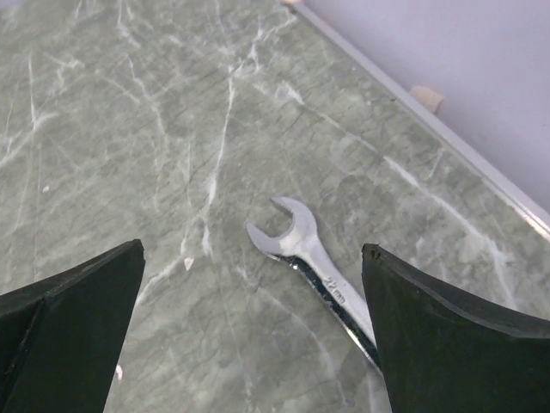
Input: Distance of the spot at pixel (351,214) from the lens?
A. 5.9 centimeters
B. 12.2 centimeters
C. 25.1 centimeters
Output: C. 25.1 centimeters
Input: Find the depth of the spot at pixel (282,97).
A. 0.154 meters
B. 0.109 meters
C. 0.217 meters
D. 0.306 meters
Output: D. 0.306 meters
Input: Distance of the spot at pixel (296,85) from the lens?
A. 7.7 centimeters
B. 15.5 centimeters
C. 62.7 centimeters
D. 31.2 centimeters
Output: D. 31.2 centimeters
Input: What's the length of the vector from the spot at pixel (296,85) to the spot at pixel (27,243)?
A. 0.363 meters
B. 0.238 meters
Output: B. 0.238 meters
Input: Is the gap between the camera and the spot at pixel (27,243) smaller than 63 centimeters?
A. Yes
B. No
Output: A. Yes
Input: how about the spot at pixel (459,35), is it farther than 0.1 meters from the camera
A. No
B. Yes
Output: B. Yes
